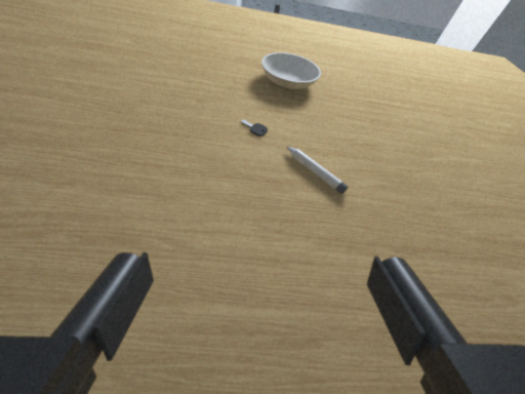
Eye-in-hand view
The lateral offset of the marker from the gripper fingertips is 3 inches right.
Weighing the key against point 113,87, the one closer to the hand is the key.
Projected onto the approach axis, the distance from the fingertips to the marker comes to 8 inches.
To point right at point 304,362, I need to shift 1 inch right and 5 inches down.
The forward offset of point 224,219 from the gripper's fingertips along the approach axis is 5 inches.
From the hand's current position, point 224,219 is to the left.
